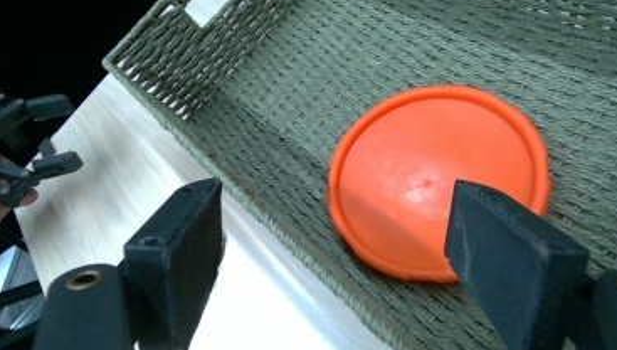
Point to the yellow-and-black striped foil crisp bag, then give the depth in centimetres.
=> I can't see the yellow-and-black striped foil crisp bag here.
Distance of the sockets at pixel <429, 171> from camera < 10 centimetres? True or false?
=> I don't see any sockets in this image.
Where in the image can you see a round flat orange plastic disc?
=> <437, 179>
